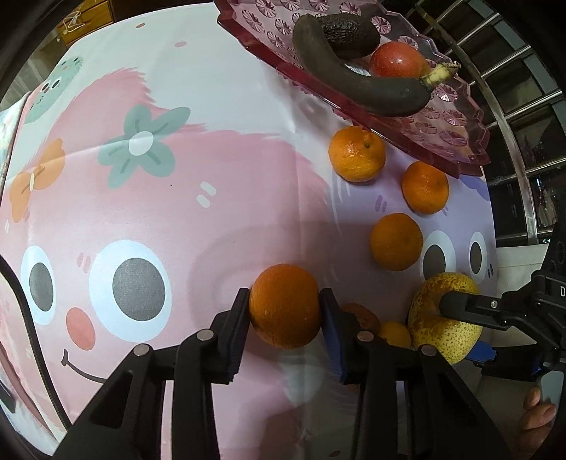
1. what depth is the spot at pixel (183, 78) at
Tell me briefly.
Around 0.134 metres.
2. Is the spot at pixel (290, 371) more than 0.092 metres from where the picture was taken? Reply YES or NO.
YES
3. Depth ordering question: the spot at pixel (465, 197) in front of the spot at pixel (321, 137) relative to the camera? Reply YES or NO.
NO
4. Okay, the spot at pixel (281, 316) versus the spot at pixel (342, 167): which one's closer to the camera? Answer in a sentence.
It's the spot at pixel (281, 316).
